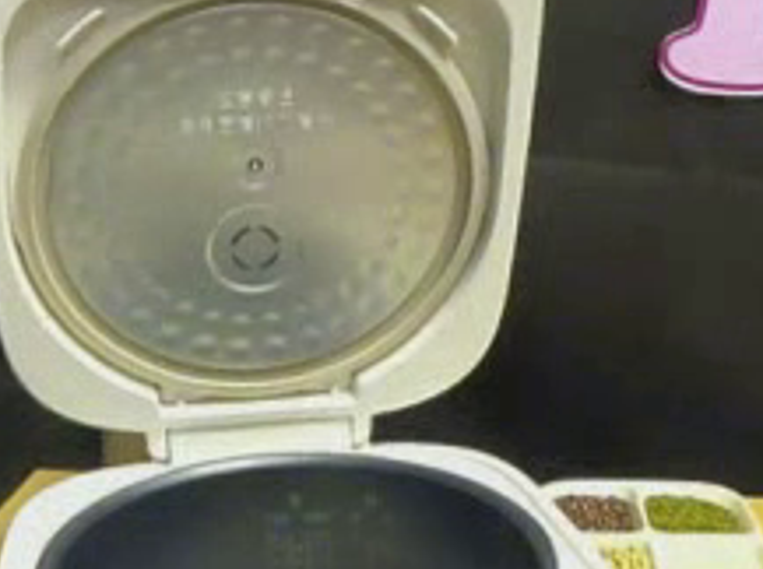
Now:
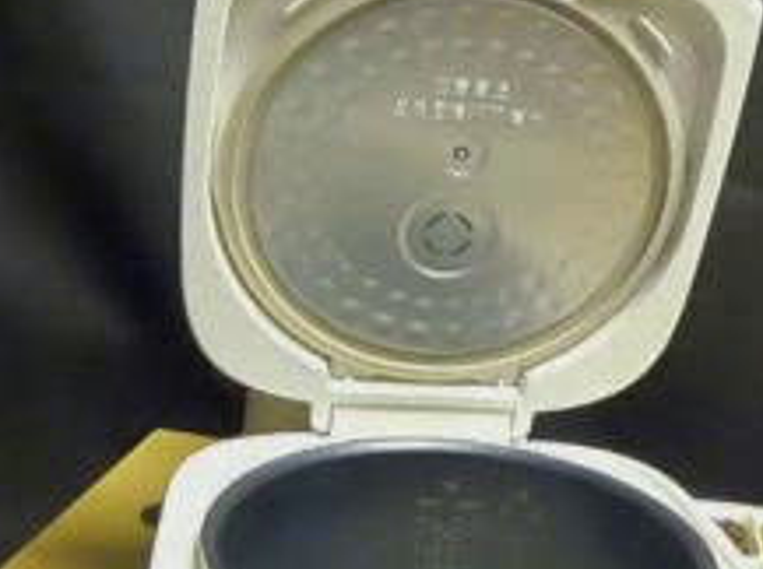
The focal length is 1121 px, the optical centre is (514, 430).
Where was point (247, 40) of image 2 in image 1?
[26, 77]
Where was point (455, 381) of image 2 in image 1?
[284, 393]
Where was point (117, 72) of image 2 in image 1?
out of view
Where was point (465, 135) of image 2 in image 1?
[257, 146]
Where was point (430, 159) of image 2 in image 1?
[225, 175]
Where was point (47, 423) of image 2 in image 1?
out of view
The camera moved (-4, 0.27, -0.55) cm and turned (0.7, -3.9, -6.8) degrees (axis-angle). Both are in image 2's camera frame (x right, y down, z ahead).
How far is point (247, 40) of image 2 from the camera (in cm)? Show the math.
Match in image 1: (26, 77)
Lens distortion: too large to triangulate
Estimated depth ≈ 42.5 cm
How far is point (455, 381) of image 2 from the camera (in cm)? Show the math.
Match in image 1: (284, 393)
Lens distortion: small
Corrected for the turn = (284, 393) rotated by (-0.7, 3.9, 6.8) degrees = (368, 385)
Parallax in x = 368 - 455 = -87 px
Pixels from centre = 368 - 514 = -146 px
Depth = (focal length * move right - pixels from centre * move ahead) / parallax = (1121 * (-4) - (-146) * (-0.55)) / (-87) = (-4484 - 80.3) / (-87) = -4564.3 / (-87) = 52.5 cm
